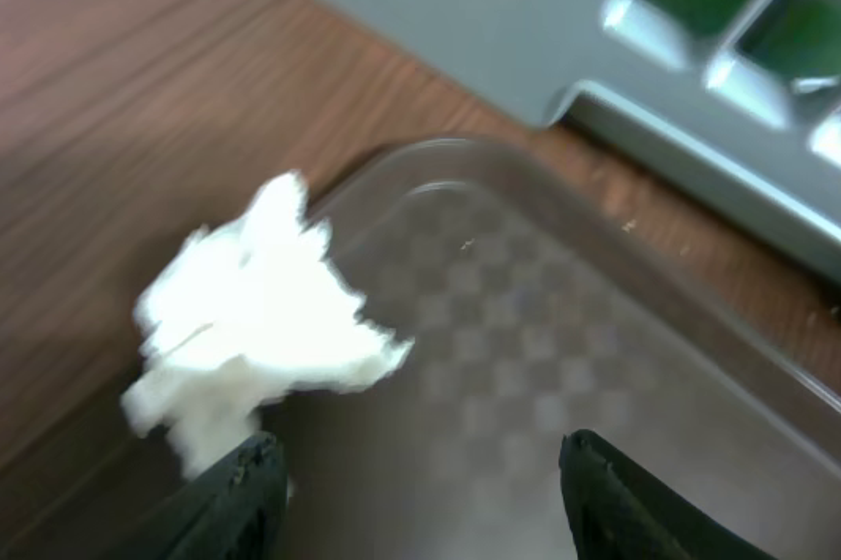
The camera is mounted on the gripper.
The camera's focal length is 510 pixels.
| the small crumpled white tissue at <251, 347> fingertip range | 7 centimetres |
